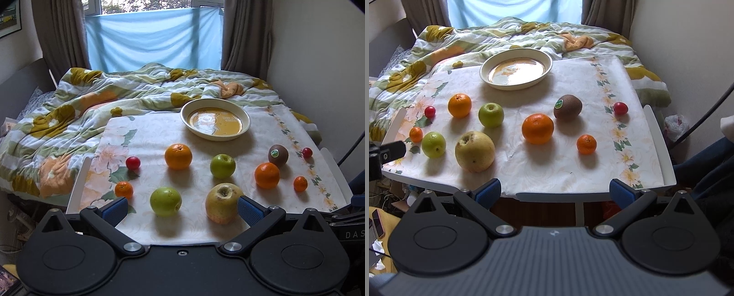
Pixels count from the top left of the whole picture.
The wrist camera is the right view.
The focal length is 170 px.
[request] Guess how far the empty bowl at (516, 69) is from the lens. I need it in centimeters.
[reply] 42.5 centimeters
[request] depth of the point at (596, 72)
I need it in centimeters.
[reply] 43.6 centimeters
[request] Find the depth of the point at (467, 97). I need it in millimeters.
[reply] 325 millimeters
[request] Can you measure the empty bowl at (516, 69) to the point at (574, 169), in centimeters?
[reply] 31.3 centimeters
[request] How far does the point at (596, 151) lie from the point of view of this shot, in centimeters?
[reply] 29.9 centimeters
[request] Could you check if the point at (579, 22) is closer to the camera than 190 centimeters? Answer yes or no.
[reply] yes
